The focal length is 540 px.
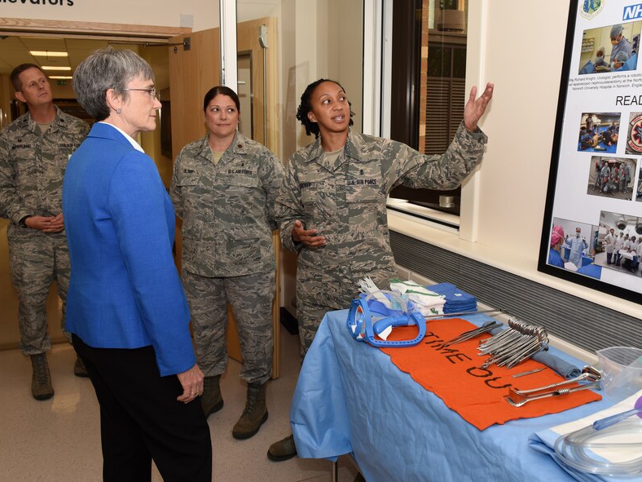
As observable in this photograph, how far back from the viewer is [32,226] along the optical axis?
2864 mm

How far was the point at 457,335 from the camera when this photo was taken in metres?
1.61

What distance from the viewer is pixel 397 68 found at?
307 centimetres

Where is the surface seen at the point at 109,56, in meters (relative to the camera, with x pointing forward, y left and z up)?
(1.36, 0.53, 0.46)

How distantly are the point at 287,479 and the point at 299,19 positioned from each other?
8.08 feet

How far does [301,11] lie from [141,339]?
242 cm

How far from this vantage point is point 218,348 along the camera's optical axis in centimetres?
269

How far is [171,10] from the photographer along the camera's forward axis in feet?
11.7

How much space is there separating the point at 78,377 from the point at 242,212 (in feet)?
5.22

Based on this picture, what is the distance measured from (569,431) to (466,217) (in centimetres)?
129

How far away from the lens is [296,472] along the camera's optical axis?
228 centimetres

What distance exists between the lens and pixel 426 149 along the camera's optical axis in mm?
2949

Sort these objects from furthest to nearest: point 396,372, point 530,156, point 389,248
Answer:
1. point 389,248
2. point 530,156
3. point 396,372

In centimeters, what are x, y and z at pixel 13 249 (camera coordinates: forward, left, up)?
(295, 167, -5)

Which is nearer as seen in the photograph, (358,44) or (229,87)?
(229,87)

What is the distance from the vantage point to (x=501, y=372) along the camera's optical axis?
135 cm

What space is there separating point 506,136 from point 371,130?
1.39 meters

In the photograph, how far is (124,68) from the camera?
4.45 ft

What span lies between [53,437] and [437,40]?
273 centimetres

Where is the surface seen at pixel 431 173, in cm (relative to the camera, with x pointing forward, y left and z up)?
(204, -42, 26)

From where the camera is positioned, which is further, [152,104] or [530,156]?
[530,156]

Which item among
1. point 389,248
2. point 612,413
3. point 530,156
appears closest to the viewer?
point 612,413

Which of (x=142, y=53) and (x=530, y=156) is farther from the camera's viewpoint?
(x=142, y=53)
